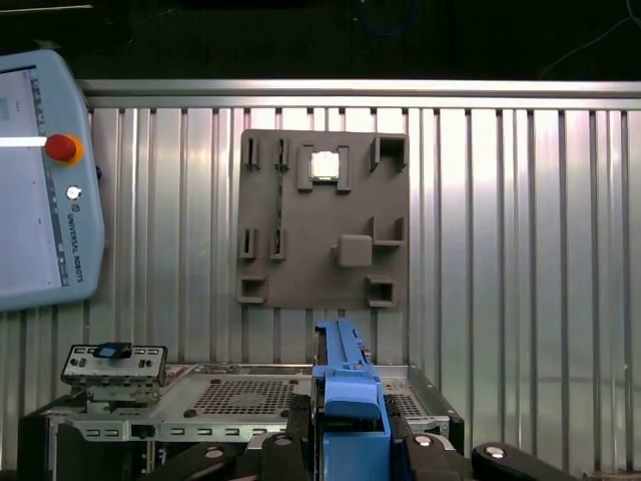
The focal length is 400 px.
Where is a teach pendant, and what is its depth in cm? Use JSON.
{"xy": [40, 201], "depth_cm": 45.5}
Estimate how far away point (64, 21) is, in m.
1.21
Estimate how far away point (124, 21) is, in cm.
131.2
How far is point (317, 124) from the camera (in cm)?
49.3
